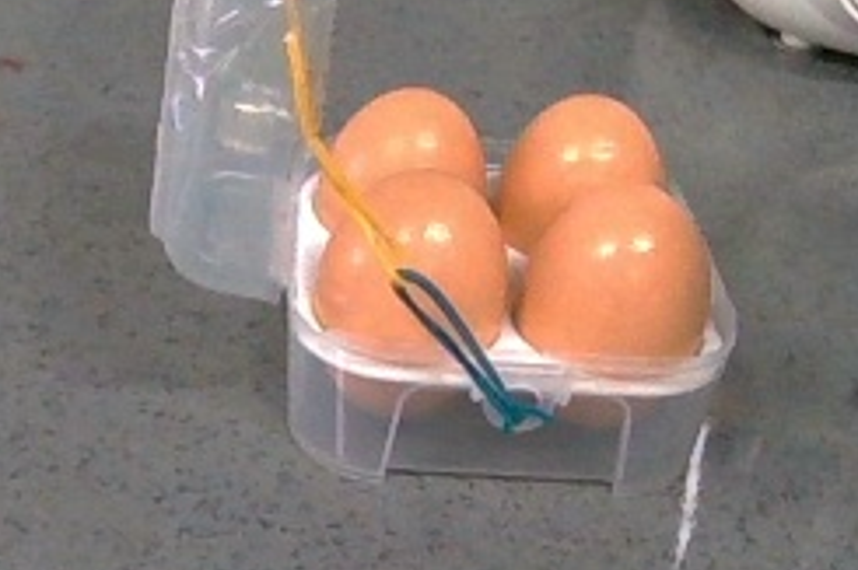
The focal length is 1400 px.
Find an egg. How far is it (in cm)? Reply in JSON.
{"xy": [618, 264], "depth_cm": 30.1}
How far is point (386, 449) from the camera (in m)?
0.312
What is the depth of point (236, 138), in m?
0.278
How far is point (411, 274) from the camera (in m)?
0.292
